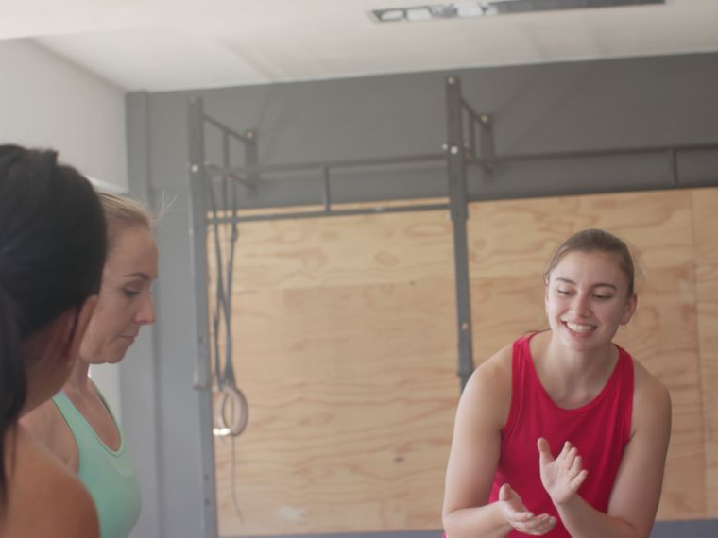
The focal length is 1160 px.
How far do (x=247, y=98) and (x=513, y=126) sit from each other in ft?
4.36

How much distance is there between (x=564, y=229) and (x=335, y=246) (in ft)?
3.62

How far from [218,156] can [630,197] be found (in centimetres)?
203

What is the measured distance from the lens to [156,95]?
593 cm

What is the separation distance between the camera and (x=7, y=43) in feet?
15.4

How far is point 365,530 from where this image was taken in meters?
5.70

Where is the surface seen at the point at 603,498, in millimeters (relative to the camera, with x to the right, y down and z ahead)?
(475, 448, 2280)

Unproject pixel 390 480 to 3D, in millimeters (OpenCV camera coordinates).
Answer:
(154, 1034, 5678)

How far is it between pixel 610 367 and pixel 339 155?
3513 mm

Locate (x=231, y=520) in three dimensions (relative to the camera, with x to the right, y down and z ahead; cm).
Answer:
(-63, 124, 572)

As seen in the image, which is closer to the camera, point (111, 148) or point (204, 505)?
point (204, 505)

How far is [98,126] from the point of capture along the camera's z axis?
5.60 metres

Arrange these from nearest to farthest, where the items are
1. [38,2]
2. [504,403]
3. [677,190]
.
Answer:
[504,403], [38,2], [677,190]

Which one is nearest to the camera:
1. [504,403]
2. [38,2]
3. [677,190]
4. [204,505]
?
[504,403]

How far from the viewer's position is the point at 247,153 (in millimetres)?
5815

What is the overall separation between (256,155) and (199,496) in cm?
175

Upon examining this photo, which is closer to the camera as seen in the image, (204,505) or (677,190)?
(204,505)

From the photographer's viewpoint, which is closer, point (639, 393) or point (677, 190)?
point (639, 393)

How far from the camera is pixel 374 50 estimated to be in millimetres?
5316

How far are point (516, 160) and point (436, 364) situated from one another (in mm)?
1051

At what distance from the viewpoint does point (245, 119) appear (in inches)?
230

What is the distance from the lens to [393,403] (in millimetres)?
5667

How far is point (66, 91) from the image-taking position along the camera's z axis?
5.24 m
